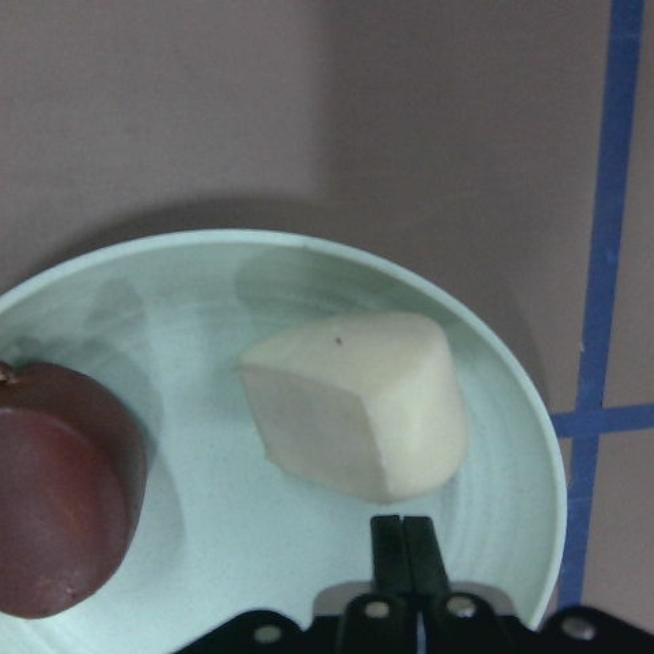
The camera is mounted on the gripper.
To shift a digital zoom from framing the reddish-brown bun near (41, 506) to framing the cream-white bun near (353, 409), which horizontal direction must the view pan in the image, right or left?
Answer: right
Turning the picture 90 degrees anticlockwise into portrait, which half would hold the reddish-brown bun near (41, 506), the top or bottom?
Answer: bottom
